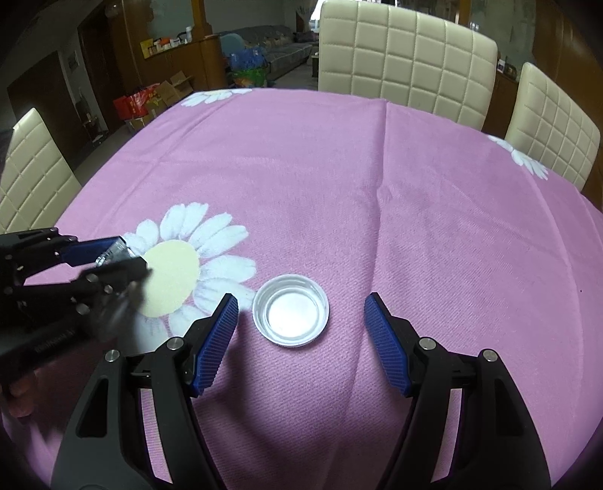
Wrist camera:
Estimate how far the spot at (459, 226) lies from the white bottle cap at (290, 310) in the physical scene. About 14.8 centimeters apart.
The spot at (386, 413) nearer to the lens than the spot at (230, 66)? Return a boolean. True
Which object lies further away from the lens, the white bottle cap at (290, 310) or the spot at (459, 226)? The farther one is the spot at (459, 226).
camera distance: the spot at (415, 317) less than the spot at (296, 207)? Return a boolean. True
How far is the spot at (364, 204) from where the picture was taken? The depth is 17.2 centimeters.
Find the distance between the spot at (387, 408) and the camera. Maybe 9.2 centimeters.
